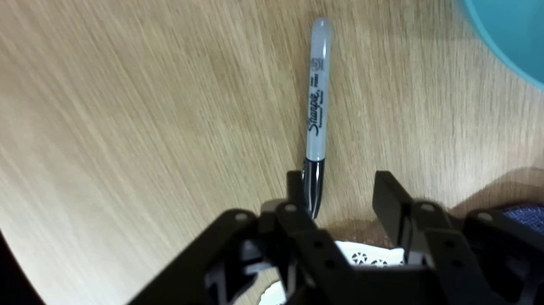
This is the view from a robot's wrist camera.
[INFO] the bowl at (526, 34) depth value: 0.159 metres.
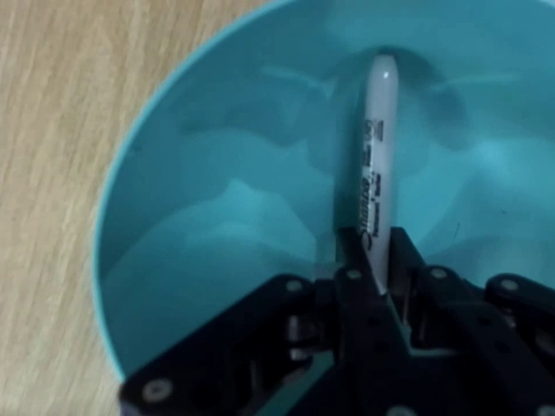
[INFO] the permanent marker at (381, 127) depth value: 0.145 metres.
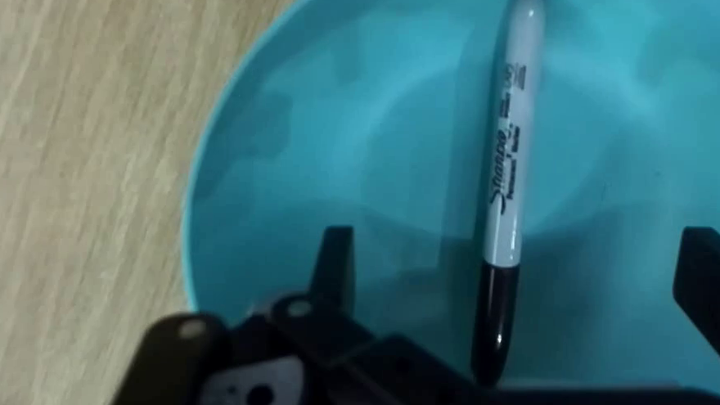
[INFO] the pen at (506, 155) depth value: 0.176 metres.
